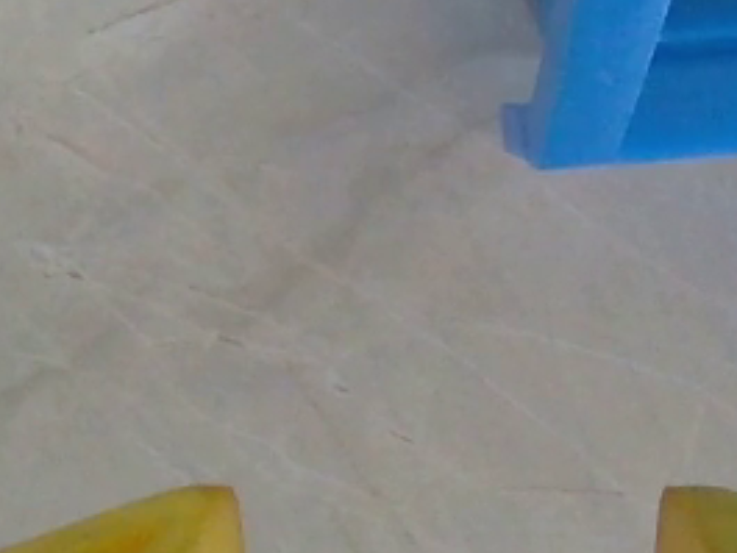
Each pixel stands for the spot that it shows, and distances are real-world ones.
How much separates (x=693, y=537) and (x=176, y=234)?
0.150 meters

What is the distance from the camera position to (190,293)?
0.218 metres

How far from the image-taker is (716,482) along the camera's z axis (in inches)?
9.01

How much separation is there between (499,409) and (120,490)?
7.6cm

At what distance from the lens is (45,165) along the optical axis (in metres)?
0.213

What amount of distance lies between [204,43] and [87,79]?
0.076ft

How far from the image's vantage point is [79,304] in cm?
21.8

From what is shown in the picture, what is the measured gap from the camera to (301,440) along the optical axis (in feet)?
0.736

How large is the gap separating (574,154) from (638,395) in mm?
83

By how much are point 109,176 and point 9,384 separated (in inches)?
1.78

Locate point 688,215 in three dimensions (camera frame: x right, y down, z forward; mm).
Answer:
(65, -12, 218)

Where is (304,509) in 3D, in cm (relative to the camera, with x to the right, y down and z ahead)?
(-1.2, 4.6, 22.7)

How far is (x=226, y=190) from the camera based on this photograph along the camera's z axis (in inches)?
8.45

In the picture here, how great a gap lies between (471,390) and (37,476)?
0.087 m

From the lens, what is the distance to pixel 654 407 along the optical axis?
225mm

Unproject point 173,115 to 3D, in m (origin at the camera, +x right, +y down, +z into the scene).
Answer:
(-0.037, -0.031, 0.212)

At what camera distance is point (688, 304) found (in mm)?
222

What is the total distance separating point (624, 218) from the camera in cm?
21.8
